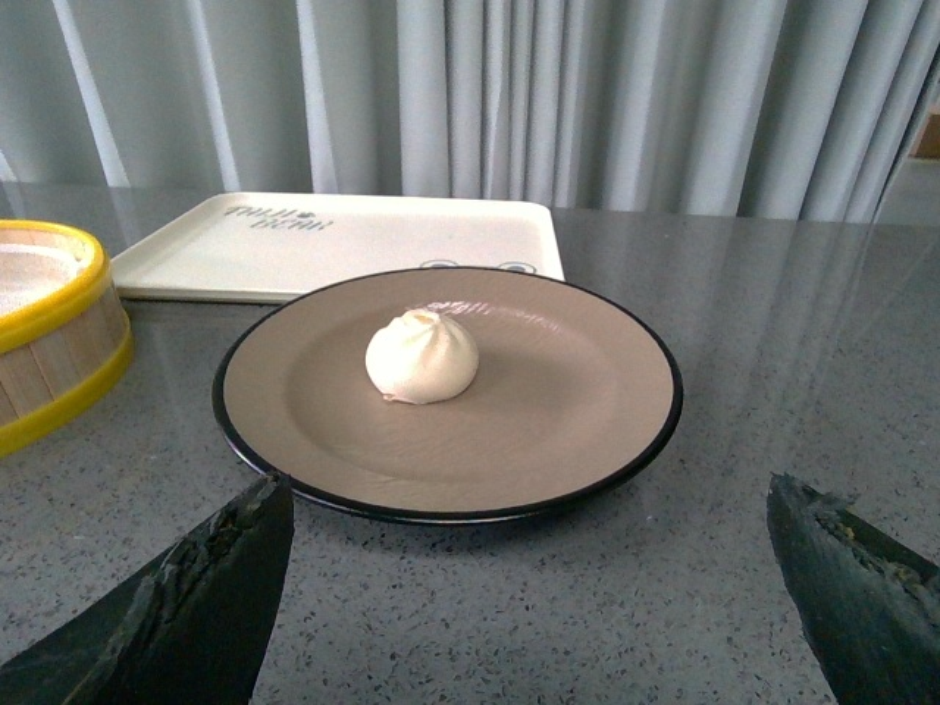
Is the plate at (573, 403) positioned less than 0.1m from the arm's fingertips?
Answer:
No.
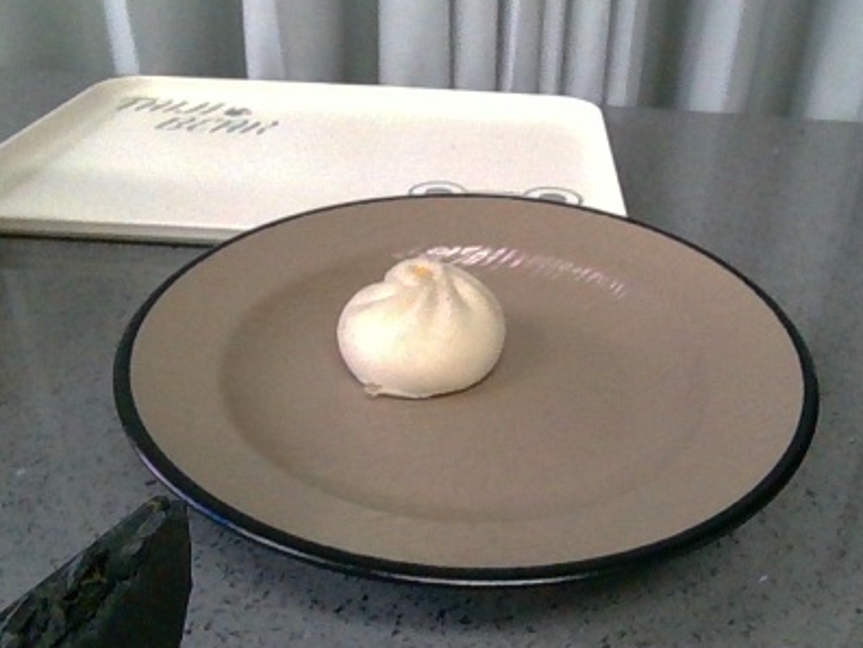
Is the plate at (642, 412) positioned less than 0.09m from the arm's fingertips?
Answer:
No.
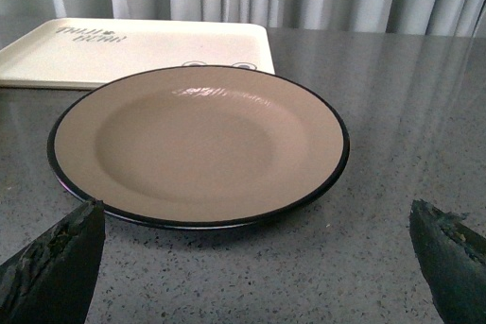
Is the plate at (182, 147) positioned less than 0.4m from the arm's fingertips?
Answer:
Yes.
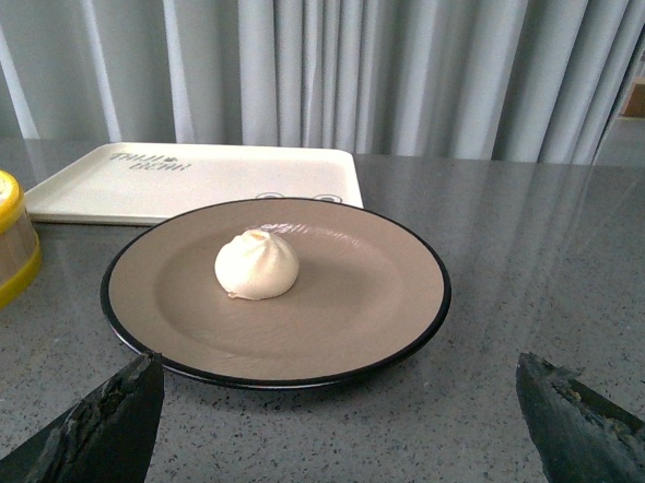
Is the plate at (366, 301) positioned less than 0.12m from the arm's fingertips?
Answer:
No.
